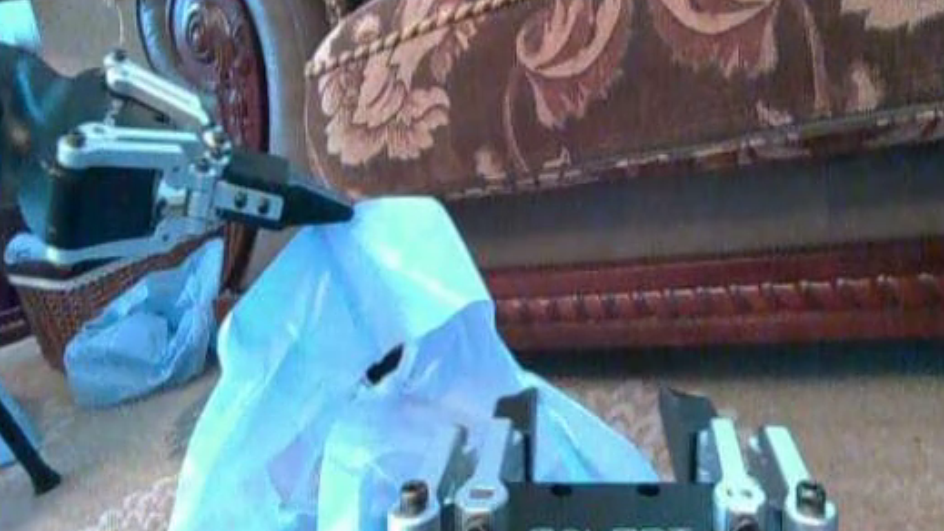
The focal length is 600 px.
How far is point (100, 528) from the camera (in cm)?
80.9
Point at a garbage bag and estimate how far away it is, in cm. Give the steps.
Location: (148, 340)
Endpoints: (131, 289), (181, 382)
Apparent size = √((181 - 131)² + (382 - 289)²) = 106 px
Real size ≈ 20.5 cm
Distance = focal length × real size / apparent size = 600 × 20.5 / 106 = 116.0 cm
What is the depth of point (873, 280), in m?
0.657
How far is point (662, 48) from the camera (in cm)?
60.7
